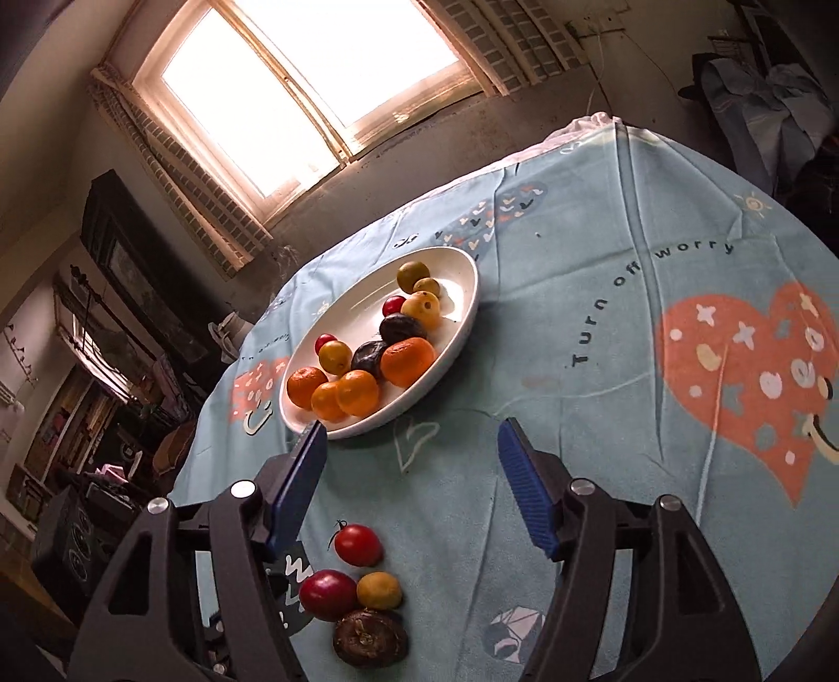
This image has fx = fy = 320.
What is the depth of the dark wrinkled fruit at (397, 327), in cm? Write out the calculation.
Real span ≈ 3.9 cm
Edges: (380, 331), (421, 323)
Span in the image = √((421 − 380)² + (331 − 323)²) = 42 px
Distance = focal length × real span / span in the image = 320 × 3.9 / 42 = 29.7 cm
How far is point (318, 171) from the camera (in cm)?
103.8
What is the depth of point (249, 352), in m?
0.592
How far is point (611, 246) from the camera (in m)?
0.228
